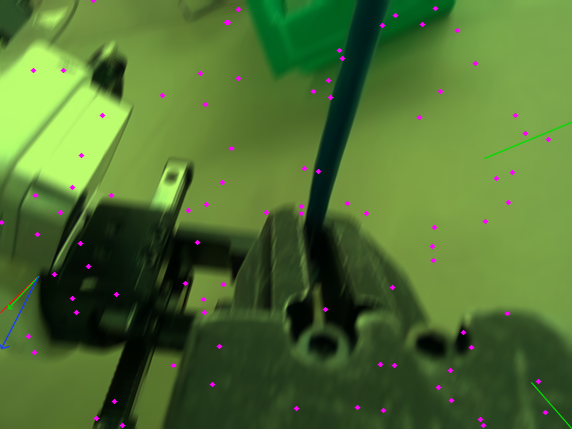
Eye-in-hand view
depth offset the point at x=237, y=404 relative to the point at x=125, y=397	-6.9 centimetres
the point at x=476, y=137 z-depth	15.9 centimetres
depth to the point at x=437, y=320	13.0 centimetres
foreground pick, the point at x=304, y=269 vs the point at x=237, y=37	The point at x=304, y=269
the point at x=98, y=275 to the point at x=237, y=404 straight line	8.1 centimetres
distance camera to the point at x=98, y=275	10.6 centimetres
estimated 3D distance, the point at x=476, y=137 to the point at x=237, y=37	20.9 centimetres
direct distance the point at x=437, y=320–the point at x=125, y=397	11.0 centimetres
